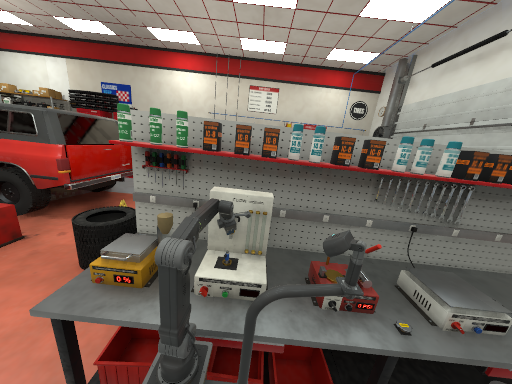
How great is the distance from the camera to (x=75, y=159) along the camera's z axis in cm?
310.6

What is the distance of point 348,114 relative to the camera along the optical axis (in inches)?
240.88

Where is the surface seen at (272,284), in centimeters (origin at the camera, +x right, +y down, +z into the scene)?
(9.6, 53.7, 104.2)

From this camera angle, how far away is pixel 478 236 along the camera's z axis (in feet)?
4.346

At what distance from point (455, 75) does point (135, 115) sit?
222.44 inches

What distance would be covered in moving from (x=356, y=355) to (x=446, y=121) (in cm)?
460.9

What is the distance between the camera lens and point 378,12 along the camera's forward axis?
3.351 m

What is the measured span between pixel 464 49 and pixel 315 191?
462.5 centimetres

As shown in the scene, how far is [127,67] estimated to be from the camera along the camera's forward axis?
593.2 cm

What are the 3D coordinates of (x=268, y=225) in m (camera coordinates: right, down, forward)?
(0.072, 0.194, 1.038)

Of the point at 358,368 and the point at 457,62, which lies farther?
the point at 457,62

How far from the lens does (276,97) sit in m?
6.037

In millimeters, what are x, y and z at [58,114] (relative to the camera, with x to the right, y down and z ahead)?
(-3301, -1295, 3001)

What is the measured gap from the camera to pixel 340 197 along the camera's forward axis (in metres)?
1.299

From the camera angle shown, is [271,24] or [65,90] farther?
[65,90]

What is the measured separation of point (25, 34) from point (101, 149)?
20.763ft

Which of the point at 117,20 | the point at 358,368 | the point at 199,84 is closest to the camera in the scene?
the point at 358,368

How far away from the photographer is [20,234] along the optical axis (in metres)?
2.545

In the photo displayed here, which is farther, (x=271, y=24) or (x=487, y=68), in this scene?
(x=271, y=24)

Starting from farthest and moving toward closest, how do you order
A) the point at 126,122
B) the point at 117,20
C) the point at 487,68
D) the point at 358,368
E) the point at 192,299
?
the point at 117,20
the point at 487,68
the point at 358,368
the point at 126,122
the point at 192,299

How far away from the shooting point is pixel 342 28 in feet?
12.812

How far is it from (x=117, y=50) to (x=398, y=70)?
848.0 cm

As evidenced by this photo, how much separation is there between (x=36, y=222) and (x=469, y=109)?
7.758m
